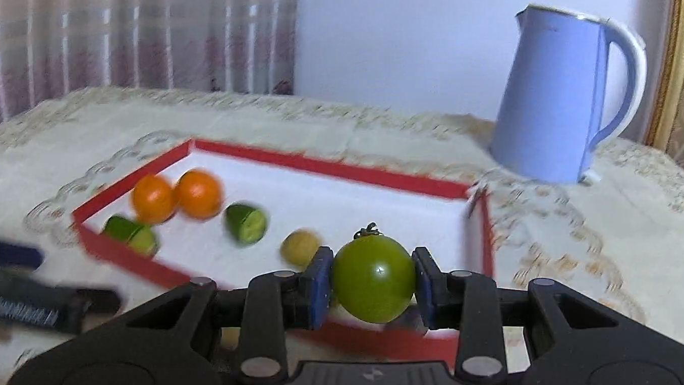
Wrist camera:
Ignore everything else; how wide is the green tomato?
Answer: 3.0 cm
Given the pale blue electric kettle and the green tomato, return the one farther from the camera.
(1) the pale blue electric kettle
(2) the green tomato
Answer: 1
